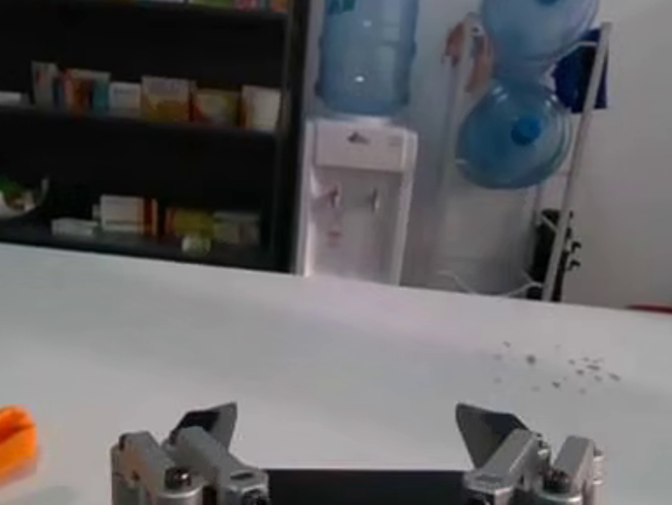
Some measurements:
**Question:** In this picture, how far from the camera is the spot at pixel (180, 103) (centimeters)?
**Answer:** About 176.5 centimeters

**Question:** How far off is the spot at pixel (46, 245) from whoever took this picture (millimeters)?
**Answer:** About 1701 millimeters

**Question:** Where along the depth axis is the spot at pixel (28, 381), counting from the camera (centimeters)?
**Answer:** About 40.9 centimeters

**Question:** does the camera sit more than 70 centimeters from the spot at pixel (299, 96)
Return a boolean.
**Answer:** True

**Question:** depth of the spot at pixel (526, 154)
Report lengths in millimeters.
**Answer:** About 1435 millimeters

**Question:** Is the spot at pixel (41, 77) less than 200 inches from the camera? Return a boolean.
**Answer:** True

